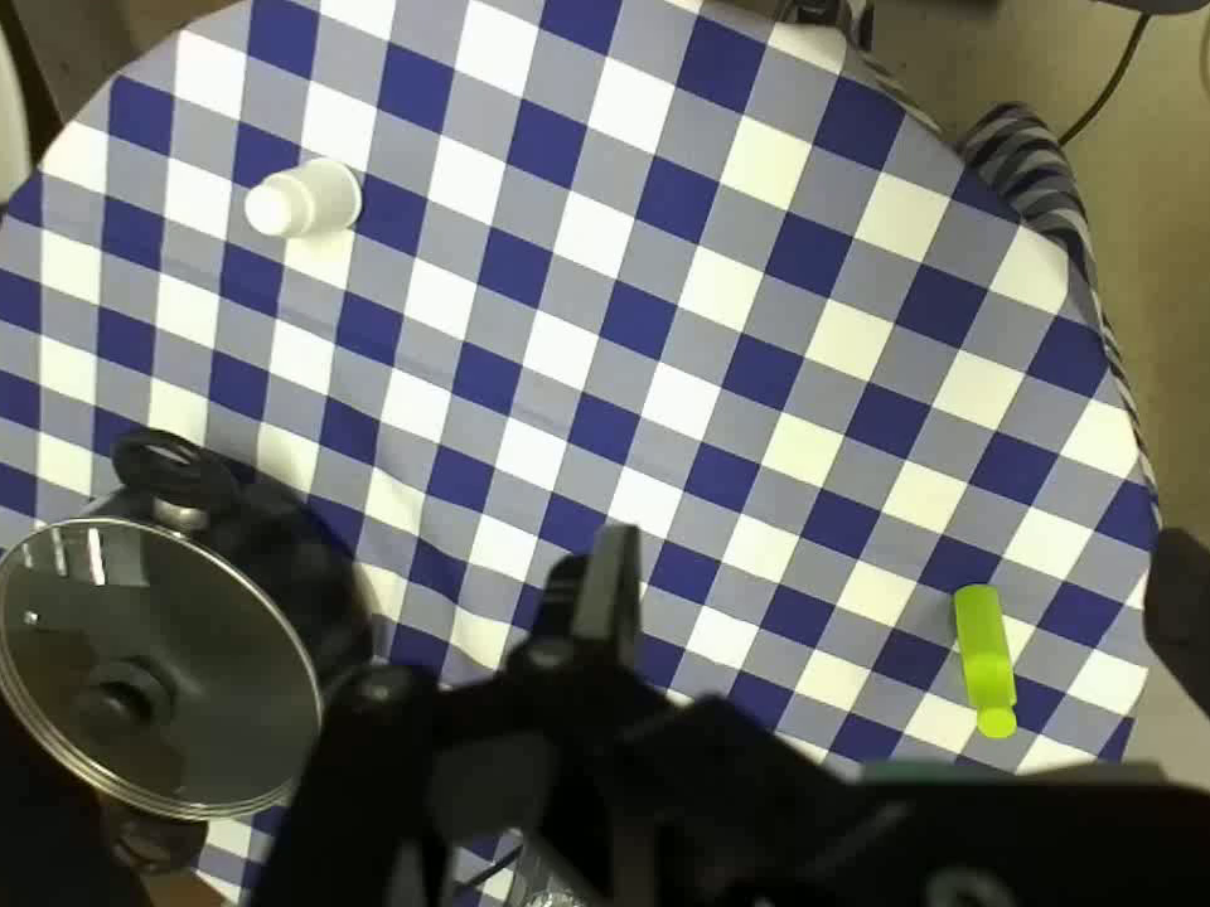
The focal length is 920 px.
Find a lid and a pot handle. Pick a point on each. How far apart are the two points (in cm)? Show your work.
Lid: pixel (145, 653), depth ≈ 60.9 cm
Pot handle: pixel (168, 467), depth ≈ 57.4 cm
Gap in the image plane ≈ 12.8 cm
Depth gap = 60.9 − 57.4 = 3.5 cm
Total distance = √(gap in the image plane² + depth gap²) = √(12.8² + 3.5²) = 13.3 cm
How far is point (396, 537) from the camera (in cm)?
68.4
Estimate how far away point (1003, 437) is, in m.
0.58
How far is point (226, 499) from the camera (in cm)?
58.5
